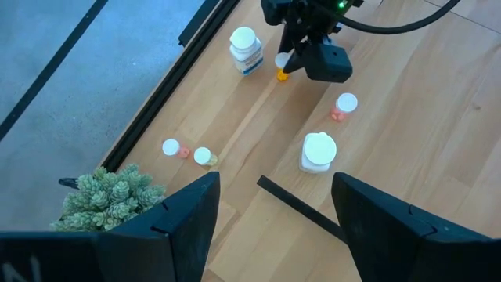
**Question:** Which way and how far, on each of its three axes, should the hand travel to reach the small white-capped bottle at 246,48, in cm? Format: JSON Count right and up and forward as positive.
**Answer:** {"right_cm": -2.2, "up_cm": 6.1, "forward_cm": 33.4}

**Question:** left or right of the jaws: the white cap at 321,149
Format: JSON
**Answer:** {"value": "right"}

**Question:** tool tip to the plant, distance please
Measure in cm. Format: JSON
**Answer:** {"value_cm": 30.0}

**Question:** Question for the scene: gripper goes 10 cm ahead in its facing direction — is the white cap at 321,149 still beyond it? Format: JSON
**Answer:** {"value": true}

